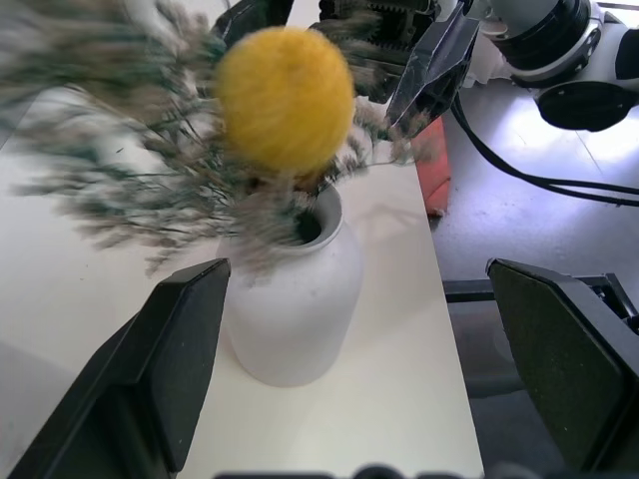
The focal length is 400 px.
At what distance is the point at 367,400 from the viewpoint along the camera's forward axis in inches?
10.07

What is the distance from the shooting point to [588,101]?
0.942 ft

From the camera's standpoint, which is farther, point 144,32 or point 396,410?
point 396,410

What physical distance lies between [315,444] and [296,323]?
102 millimetres

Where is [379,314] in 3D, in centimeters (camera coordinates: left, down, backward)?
(-4.4, 5.5, -29.2)

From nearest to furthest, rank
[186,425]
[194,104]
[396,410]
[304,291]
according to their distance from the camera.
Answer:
1. [186,425]
2. [194,104]
3. [304,291]
4. [396,410]

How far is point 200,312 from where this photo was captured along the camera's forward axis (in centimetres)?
8.1

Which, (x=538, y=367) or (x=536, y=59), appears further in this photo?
(x=536, y=59)

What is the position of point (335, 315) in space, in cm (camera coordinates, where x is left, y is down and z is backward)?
(-0.8, 3.7, -19.6)

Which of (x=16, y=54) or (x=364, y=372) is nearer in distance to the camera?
(x=16, y=54)

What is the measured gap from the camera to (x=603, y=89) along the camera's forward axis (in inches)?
10.84

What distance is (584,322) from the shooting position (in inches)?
2.71

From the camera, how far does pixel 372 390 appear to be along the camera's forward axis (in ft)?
0.852

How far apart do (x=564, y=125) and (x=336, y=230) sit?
25.7cm

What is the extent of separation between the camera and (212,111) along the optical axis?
101 mm

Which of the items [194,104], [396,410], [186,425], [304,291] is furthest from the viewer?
[396,410]

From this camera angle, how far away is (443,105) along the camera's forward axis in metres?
0.125

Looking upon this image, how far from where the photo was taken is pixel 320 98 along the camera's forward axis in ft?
0.321

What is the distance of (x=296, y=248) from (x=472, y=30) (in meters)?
0.103

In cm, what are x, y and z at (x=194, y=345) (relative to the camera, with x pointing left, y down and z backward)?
(2.4, 2.0, -7.7)

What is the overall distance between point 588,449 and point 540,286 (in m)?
0.030
